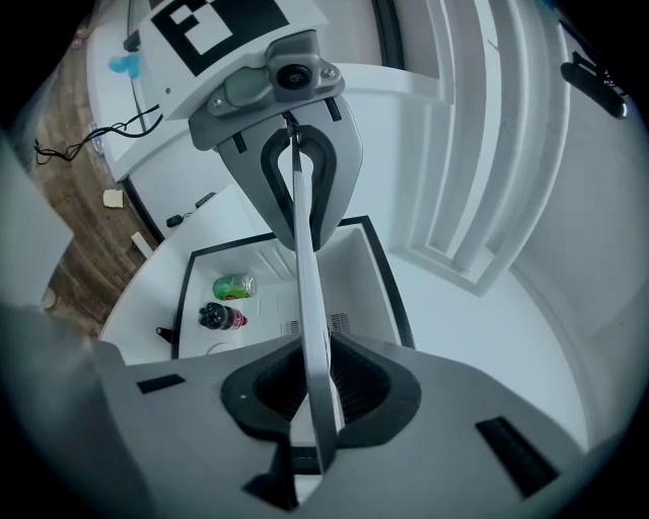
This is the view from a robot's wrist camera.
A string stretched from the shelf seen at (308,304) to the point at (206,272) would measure 41 cm.
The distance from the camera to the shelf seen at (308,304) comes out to 8 cm.
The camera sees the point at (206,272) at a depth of 35 cm.
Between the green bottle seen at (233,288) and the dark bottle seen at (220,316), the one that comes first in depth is the dark bottle.
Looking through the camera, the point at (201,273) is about 34 cm away.
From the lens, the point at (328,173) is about 9 cm away.
